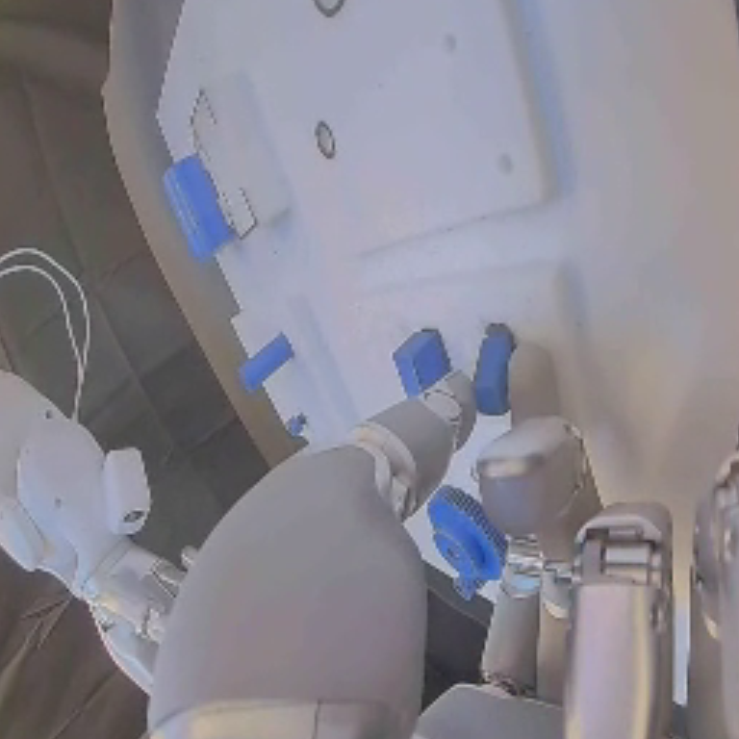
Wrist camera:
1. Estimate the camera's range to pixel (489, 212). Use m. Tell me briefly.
Pixel (489, 212) sits about 0.110 m away.
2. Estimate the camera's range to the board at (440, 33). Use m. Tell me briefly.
The board at (440, 33) sits about 0.096 m away.
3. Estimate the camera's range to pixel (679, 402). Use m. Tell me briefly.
Pixel (679, 402) sits about 0.090 m away.
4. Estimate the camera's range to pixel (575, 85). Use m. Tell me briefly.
Pixel (575, 85) sits about 0.081 m away.
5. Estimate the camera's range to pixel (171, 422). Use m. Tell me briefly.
Pixel (171, 422) sits about 1.149 m away.
